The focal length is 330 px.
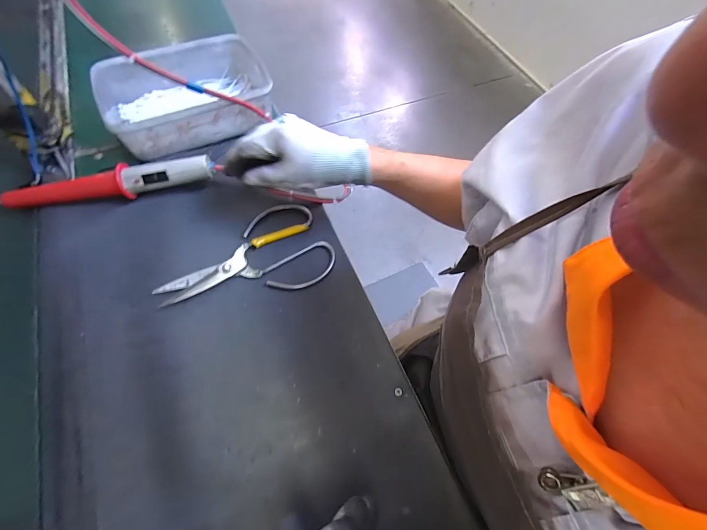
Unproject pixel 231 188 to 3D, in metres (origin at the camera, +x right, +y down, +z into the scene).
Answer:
(-0.169, -0.106, 0.463)

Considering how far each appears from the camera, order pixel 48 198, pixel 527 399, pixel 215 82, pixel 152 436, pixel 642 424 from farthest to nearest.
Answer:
pixel 215 82, pixel 48 198, pixel 152 436, pixel 527 399, pixel 642 424

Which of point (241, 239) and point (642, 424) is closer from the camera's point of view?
point (642, 424)

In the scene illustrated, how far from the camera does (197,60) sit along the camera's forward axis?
1.746 ft

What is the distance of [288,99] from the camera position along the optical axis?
1.76m

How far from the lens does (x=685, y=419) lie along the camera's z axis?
14.0 centimetres

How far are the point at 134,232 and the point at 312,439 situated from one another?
1.107 feet

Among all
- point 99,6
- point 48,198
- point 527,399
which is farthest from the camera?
point 99,6

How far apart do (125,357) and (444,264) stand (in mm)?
1096

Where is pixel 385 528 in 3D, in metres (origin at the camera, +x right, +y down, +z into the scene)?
(0.027, 0.225, 0.285)

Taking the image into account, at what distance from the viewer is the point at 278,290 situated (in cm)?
39.4

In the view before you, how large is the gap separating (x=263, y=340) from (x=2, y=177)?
0.46 m

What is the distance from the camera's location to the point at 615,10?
1470 mm

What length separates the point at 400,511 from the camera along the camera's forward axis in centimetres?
29.7

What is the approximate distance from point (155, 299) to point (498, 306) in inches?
14.10

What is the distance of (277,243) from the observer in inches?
16.68

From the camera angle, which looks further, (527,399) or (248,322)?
(248,322)

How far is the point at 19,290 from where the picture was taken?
1.281 ft

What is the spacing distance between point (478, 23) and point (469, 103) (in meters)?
0.80

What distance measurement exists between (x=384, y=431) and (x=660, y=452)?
0.745 ft

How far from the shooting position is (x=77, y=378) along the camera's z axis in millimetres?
338

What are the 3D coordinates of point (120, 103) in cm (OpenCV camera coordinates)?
(-36.2, -25.1, 52.0)

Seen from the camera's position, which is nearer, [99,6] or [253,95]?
[253,95]
